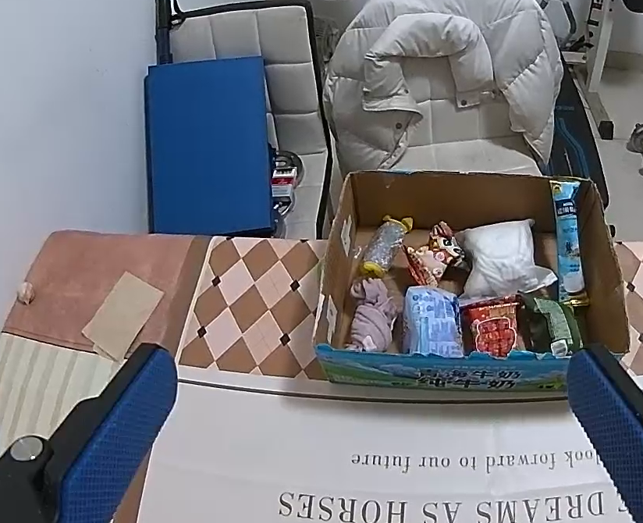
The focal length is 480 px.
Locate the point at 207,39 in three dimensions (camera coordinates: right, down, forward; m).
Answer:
(-0.295, -0.543, 1.080)

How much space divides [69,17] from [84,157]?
0.282 m

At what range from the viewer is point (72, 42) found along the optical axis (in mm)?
770

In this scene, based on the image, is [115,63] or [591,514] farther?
[115,63]

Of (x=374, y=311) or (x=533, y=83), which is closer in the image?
(x=374, y=311)

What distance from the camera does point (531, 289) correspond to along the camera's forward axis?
0.559 m

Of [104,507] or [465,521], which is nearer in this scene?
[104,507]

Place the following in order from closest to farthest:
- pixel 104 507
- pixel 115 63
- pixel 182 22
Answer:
pixel 104 507 → pixel 115 63 → pixel 182 22

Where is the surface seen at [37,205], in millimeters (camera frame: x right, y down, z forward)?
(-518, -85, 756)

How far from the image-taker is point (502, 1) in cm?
93.5

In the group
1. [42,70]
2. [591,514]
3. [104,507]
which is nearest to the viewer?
[104,507]

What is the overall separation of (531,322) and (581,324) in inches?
3.16

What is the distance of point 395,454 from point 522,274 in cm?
26.5

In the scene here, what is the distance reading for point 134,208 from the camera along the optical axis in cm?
107.1

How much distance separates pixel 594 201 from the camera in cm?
53.9

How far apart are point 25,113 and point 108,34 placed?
299 millimetres

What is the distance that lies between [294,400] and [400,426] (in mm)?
131

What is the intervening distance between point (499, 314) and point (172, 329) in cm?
43.5

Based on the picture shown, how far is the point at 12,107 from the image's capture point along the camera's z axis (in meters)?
0.656

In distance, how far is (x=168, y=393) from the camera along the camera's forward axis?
11.4 cm

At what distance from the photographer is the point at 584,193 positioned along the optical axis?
1.823ft

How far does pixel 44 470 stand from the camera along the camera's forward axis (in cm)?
7.2

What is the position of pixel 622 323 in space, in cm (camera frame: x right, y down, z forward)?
(32.2, 7.6, 44.3)
